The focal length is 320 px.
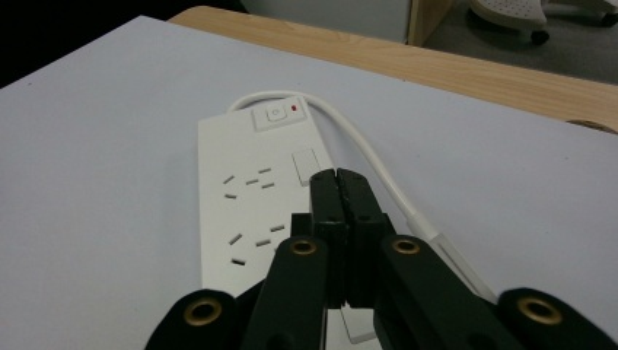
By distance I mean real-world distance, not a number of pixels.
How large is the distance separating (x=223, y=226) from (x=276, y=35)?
0.321 m

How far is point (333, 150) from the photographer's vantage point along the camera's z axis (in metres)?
0.238

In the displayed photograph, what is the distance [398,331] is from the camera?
0.067 metres

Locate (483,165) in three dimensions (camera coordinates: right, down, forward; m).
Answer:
(0.119, -0.007, 0.213)

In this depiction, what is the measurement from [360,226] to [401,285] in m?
0.019

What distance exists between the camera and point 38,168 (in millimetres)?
265

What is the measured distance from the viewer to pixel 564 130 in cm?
22.4

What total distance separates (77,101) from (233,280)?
0.296m

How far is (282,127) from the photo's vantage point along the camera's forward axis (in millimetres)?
224

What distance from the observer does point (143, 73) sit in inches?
13.68

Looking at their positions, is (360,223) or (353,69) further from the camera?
(353,69)

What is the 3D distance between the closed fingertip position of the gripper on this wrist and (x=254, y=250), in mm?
70

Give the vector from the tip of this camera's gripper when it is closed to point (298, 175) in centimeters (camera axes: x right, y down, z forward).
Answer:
(-1.5, -0.8, 8.1)

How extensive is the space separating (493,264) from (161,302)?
0.185 metres

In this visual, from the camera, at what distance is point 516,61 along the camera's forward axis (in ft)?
4.227

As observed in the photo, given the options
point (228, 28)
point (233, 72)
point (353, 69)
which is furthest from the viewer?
point (228, 28)

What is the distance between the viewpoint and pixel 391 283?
6.6 centimetres

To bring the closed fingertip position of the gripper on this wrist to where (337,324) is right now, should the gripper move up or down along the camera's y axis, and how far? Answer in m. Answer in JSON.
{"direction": "down", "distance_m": 0.056}

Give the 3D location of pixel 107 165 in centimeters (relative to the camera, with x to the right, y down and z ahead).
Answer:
(-16.4, -0.8, 25.7)

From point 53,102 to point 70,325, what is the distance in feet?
0.861

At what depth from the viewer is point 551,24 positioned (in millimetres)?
1440

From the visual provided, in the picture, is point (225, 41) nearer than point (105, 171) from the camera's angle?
No

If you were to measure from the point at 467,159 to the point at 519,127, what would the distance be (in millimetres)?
53

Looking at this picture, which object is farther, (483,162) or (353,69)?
(353,69)

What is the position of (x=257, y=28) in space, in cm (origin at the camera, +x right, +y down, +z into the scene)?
(-7.0, -20.5, 43.8)

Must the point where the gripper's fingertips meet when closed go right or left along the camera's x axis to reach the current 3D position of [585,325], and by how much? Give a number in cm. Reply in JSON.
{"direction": "right", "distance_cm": 3.7}

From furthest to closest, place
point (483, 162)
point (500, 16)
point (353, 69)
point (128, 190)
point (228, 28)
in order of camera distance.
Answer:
point (500, 16) > point (228, 28) > point (353, 69) > point (128, 190) > point (483, 162)
